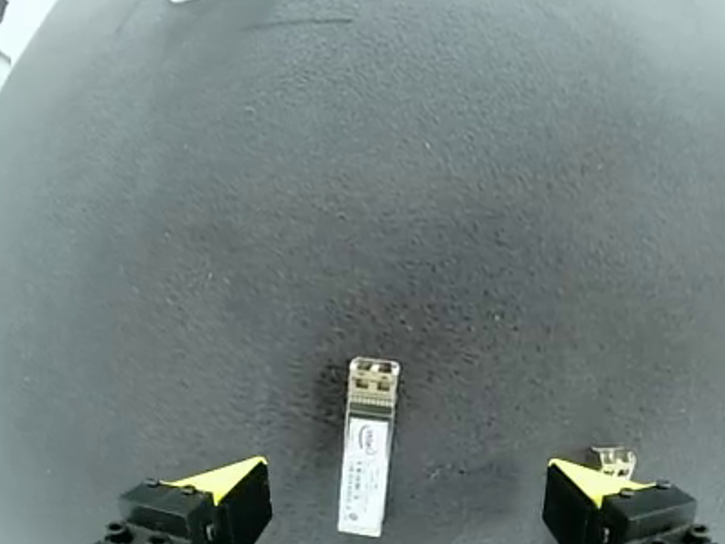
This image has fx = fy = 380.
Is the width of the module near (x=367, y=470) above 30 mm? No
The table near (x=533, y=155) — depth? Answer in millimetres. 119 mm
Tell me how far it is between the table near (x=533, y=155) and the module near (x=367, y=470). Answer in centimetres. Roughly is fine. 12 cm
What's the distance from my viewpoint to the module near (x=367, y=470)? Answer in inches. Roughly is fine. 4 in
